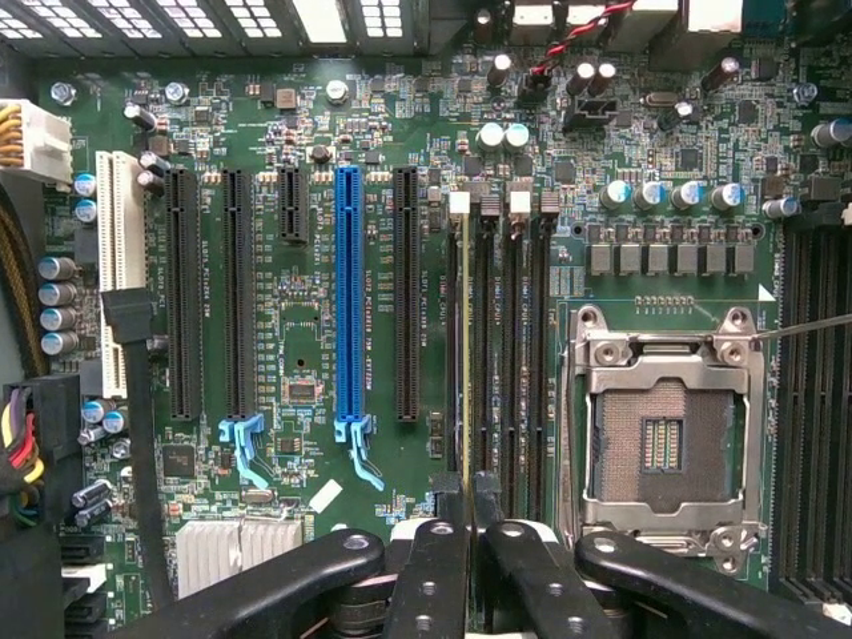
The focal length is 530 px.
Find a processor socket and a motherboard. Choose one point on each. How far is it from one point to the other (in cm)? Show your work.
Processor socket: at (667, 406), depth ≈ 19.3 cm
Motherboard: at (418, 269), depth ≈ 19.1 cm
Offset across the image ≈ 10.5 cm
Depth offset = 19.3 - 19.1 = 0.2 cm
Straight-line distance = sqrt(offset across the image^2 + depth offset^2) = sqrt(10.5^2 + 0.2^2) = 10.5 cm
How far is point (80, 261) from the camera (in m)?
0.190
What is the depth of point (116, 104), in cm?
19.1
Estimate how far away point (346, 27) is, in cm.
17.2
